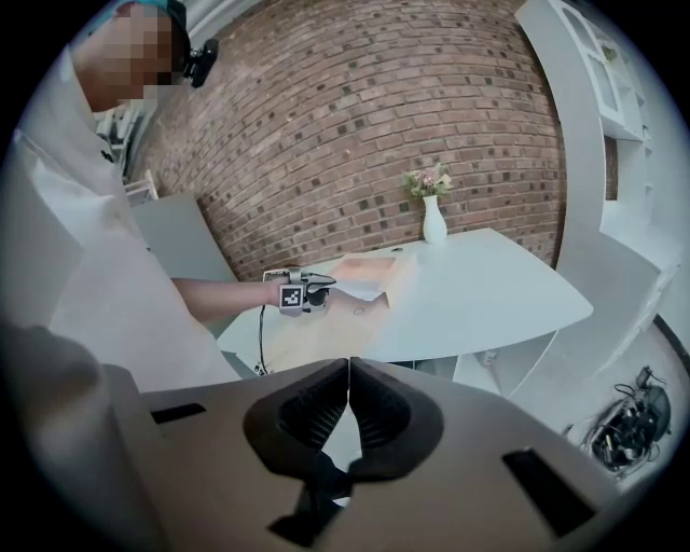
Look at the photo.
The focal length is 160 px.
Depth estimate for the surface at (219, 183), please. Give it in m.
Close to 0.906 m.
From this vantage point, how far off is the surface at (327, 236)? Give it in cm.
It's 96.1 cm away.
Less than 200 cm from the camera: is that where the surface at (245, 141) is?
yep
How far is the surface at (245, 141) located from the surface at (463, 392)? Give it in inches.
Looks like 51.3 in.
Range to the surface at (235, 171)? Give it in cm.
About 85.0 cm from the camera.
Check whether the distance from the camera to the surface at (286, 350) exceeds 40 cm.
yep
